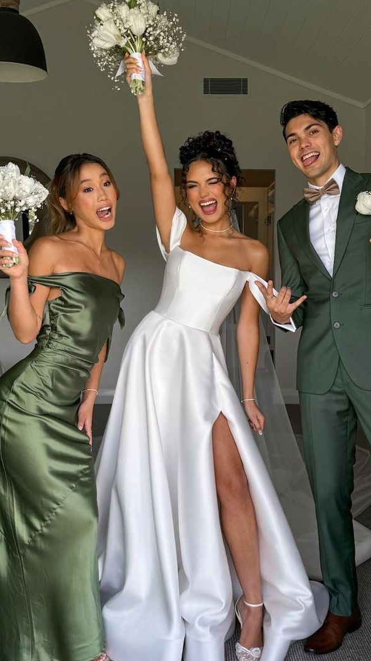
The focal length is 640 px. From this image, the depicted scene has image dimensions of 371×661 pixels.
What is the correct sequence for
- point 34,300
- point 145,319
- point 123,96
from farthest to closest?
point 123,96 > point 145,319 > point 34,300

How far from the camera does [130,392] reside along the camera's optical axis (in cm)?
244

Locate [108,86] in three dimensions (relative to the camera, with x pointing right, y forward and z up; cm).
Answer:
(-80, 661, 254)

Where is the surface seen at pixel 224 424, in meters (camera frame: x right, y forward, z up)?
(0.15, 2.44, -0.35)

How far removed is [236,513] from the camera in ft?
7.95

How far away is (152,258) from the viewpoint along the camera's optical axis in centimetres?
690

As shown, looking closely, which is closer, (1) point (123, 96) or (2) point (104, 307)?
(2) point (104, 307)

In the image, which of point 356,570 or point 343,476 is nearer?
point 343,476

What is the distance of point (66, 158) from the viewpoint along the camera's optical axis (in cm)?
242

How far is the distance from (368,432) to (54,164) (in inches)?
205

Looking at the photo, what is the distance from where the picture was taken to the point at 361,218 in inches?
92.9

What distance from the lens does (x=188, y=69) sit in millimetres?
6627

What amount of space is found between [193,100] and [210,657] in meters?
5.63

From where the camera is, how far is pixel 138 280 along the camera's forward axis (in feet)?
22.7

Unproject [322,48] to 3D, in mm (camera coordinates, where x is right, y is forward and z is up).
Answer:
(1188, 5460, 2441)

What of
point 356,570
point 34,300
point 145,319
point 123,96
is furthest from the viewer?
point 123,96

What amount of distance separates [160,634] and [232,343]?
4.86 ft

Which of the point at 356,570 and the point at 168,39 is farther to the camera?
the point at 356,570

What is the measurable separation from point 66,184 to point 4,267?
1.89 ft

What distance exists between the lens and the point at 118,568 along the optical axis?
8.30 feet

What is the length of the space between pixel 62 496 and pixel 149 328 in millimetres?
697

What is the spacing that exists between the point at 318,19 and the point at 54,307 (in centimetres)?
385

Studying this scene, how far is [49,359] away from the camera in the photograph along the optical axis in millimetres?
2241
